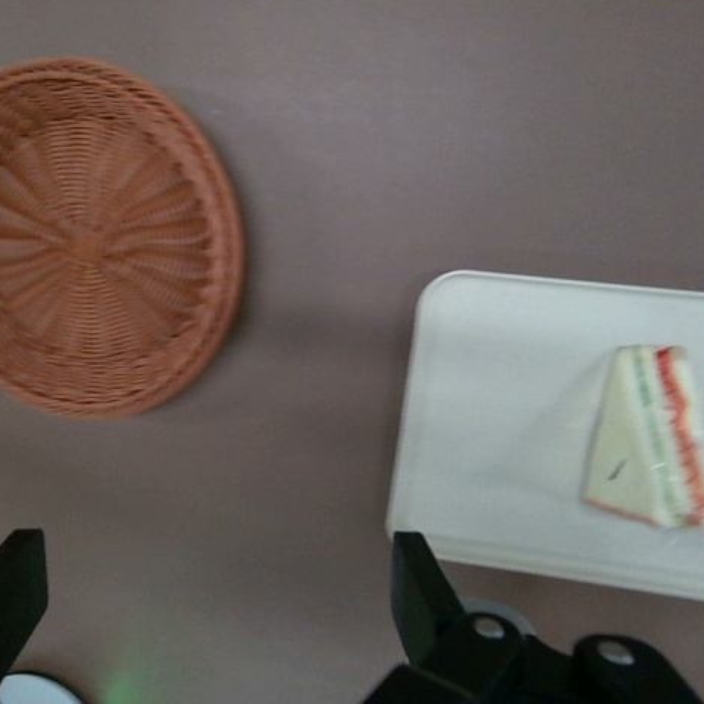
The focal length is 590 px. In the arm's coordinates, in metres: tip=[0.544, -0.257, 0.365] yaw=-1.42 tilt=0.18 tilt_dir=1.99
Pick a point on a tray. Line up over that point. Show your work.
Tray: at (491, 417)
Spot straight below the gripper: (325, 320)
Gap right in the image ≈ 0.145 m
Gap up in the image ≈ -0.083 m
Image right, in the arm's axes = (cos(yaw), sin(yaw)) = (cos(-1.42), sin(-1.42)) = (0.150, -0.989)
Image up, in the arm's axes = (-sin(yaw), cos(yaw)) = (0.989, 0.150)
Move = gap right × image right + gap up × image up = 0.145 × (0.150, -0.989) + (-0.083) × (0.989, 0.150) = (-0.060, -0.156) m
Goal = tip + move = (0.544, -0.257) + (-0.060, -0.156) = (0.484, -0.413) m
Length of the move = √((-0.060)² + (-0.156)²) = 0.167 m
Already lined up (within 0.02 m)? 0.167 ≥ 0.02, so no
